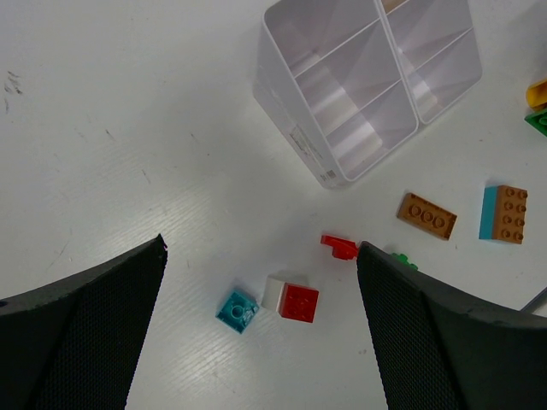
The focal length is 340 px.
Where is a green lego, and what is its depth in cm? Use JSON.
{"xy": [536, 120], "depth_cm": 41.6}
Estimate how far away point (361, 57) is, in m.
0.32
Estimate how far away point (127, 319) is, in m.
0.11
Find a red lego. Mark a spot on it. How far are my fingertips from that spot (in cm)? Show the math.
Where the fingertips would meet: pixel (259, 246), depth ≈ 14.9 cm
Red lego: pixel (299, 299), depth ≈ 33.2 cm
Ahead = object depth − fingertip depth = 33.2 − 14.9 = 18.3 cm
Right of the fingertips ≈ 3.3 cm
Down from the fingertips ≈ 7.4 cm
Straight-line distance = √(ahead² + right² + down²) = √(18.3² + 3.3² + 7.4²) = 20.0 cm
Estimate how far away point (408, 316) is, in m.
0.09
